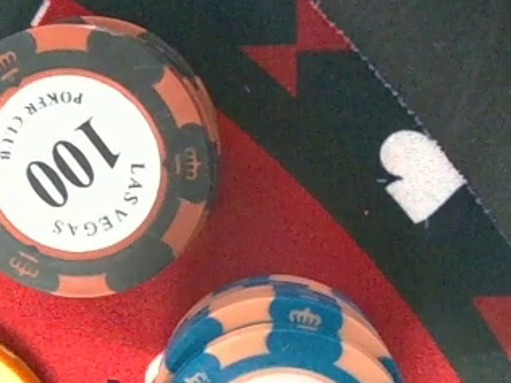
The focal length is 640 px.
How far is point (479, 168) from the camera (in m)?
0.105
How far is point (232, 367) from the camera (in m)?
0.093
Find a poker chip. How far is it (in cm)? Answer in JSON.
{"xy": [78, 147], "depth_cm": 9.1}
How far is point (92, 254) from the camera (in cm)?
9.4
